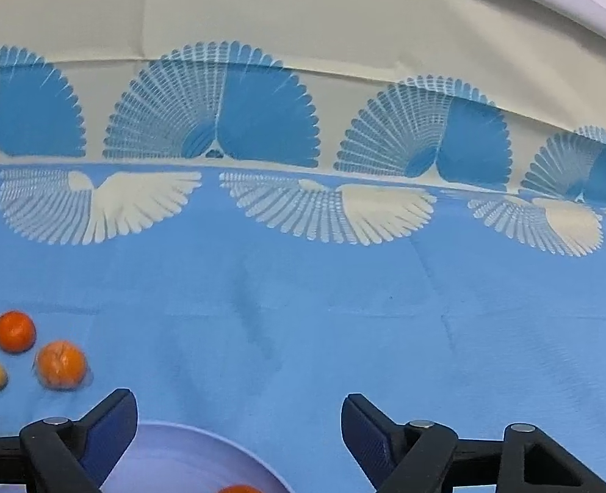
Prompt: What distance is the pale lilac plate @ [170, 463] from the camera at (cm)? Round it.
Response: 25 centimetres

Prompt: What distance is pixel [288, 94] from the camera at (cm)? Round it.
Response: 56 centimetres

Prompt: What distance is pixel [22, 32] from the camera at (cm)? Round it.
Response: 46 centimetres

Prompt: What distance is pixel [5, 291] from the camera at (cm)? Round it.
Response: 38 centimetres

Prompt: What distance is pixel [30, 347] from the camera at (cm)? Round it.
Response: 33 centimetres

